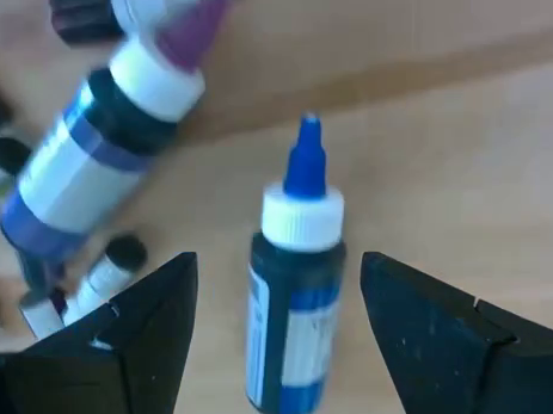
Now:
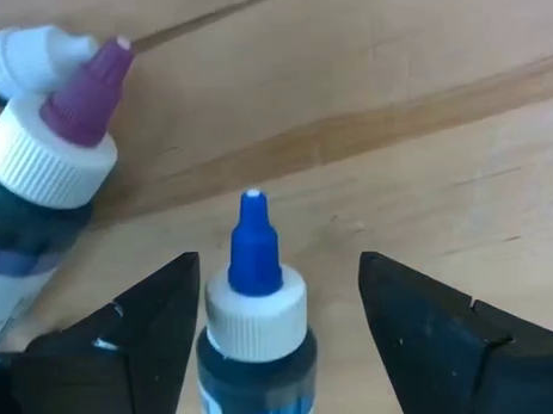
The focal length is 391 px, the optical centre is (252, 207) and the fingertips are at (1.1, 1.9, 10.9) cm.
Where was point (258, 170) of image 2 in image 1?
[312, 107]
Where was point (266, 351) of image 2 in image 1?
[307, 243]
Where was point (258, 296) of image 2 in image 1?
[306, 200]
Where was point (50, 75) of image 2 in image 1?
[164, 13]
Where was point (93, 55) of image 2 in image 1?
out of view
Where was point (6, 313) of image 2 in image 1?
[106, 204]
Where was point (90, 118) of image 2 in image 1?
[190, 51]
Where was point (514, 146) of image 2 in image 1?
[523, 99]
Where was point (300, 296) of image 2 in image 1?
[338, 208]
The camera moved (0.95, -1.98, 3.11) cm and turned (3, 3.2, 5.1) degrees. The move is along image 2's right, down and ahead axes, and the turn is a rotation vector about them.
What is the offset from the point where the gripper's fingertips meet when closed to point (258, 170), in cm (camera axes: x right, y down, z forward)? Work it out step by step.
Match in image 1: (312, 107)
Lens distortion: small
Without the rotation = (312, 107) rotated by (-3, -3.2, -5.1) degrees = (281, 125)
Shift in y = 125 - 170 = -45 px
Pixels from centre = 125 - 207 = -82 px
Depth = (focal length * move down - pixels from centre * move ahead) / shift = (391 * (-1.98) - (-82) * 3.11) / (-45) = (-774.18 - (-255.02)) / (-45) = -519.16 / (-45) = 11.5 cm
Right of the camera = (x - centre x) * depth / focal length = (258 - 252) * 11.5 / 391 = 0.2 cm
Down from the camera = (y - centre y) * depth / focal length = (170 - 207) * 11.5 / 391 = -1.1 cm
From the fingertips = (right, down, depth) - fingertips = (0.2, -1.1, 11.5) - (1.1, 1.9, 10.9) = (-0.9, -3.0, 0.6) cm
If I closed now, would that point be between the fingertips? no
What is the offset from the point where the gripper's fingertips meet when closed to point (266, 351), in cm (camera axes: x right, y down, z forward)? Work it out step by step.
Match in image 1: (307, 243)
Lens distortion: small
Without the rotation = (307, 243) rotated by (-3, -3.2, -5.1) degrees = (289, 259)
Shift in y = 259 - 351 = -92 px
Pixels from centre = 259 - 207 = 52 px
Depth = (focal length * move down - pixels from centre * move ahead) / shift = (391 * (-1.98) - 52 * 3.11) / (-92) = (-774.18 - 161.72) / (-92) = -935.9 / (-92) = 10.2 cm
Right of the camera = (x - centre x) * depth / focal length = (266 - 252) * 10.2 / 391 = 0.4 cm
Down from the camera = (y - centre y) * depth / focal length = (351 - 207) * 10.2 / 391 = 3.8 cm
From the fingertips = (right, down, depth) - fingertips = (0.4, 3.8, 10.2) - (1.1, 1.9, 10.9) = (-0.7, 1.9, -0.7) cm
If I closed now, would that point be between the fingertips? maybe
